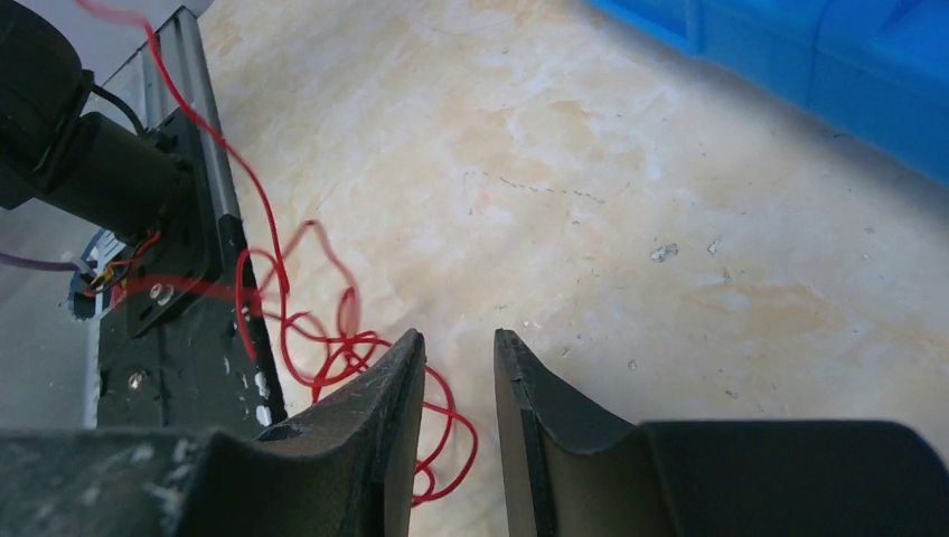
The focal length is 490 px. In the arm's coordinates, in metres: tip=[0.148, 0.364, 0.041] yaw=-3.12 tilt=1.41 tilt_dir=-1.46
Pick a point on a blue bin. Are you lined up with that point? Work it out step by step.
Blue bin: pixel (848, 56)
Spot straight below the gripper: (502, 366)
Gap right in the picture ≈ 0.110 m
Gap up in the picture ≈ 0.041 m
Picture right, in the arm's axes = (cos(yaw), sin(yaw)) = (cos(-3.12), sin(-3.12)) = (-1.000, -0.022)
Picture up, in the arm's axes = (-sin(yaw), cos(yaw)) = (0.022, -1.000)
Move = gap right × picture right + gap up × picture up = 0.110 × (-1.000, -0.022) + 0.041 × (0.022, -1.000) = (-0.109, -0.043) m
Target = tip + move = (0.148, 0.364) + (-0.109, -0.043) = (0.039, 0.321) m
Length of the move = √((-0.109)² + (-0.043)²) = 0.117 m
Lined up (within 0.02 m)? 0.117 ≥ 0.02, so no
